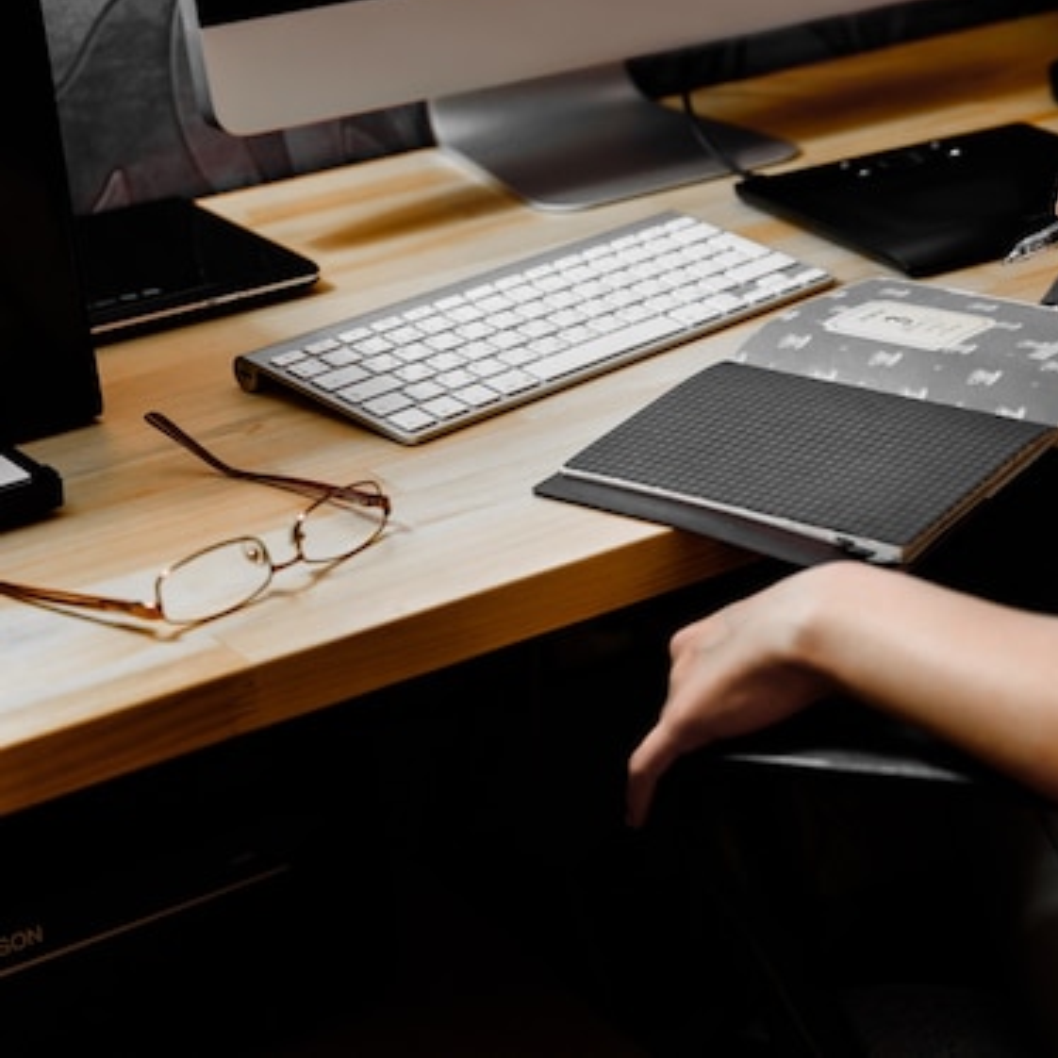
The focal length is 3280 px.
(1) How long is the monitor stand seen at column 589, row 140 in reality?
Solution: 0.6 feet
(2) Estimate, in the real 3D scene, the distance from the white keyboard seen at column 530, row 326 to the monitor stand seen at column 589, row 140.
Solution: 0.9 feet
